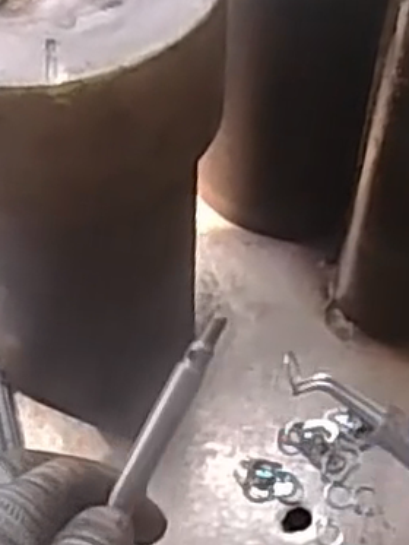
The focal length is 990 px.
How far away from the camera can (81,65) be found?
0.34 metres

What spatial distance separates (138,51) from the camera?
350 millimetres

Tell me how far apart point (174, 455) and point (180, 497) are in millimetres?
24

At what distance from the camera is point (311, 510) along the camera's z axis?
47.4cm

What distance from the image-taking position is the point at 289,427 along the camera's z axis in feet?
1.64

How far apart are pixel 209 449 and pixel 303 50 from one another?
213 millimetres

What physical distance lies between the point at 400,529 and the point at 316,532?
0.130 ft

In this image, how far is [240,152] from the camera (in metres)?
0.57

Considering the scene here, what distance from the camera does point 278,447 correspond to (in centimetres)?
49.4

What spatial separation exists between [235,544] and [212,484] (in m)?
0.03

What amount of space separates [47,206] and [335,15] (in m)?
0.22

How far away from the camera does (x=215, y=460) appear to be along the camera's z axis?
0.49 meters

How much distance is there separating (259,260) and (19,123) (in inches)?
10.01

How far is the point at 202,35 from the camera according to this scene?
367mm

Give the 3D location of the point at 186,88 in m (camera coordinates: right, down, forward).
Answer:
(-0.007, -0.068, 0.374)

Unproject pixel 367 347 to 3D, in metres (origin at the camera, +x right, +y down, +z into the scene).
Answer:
(0.087, 0.040, 0.537)

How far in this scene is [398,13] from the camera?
42.4cm

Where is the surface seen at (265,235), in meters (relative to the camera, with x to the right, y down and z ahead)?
(0.035, -0.021, 0.591)
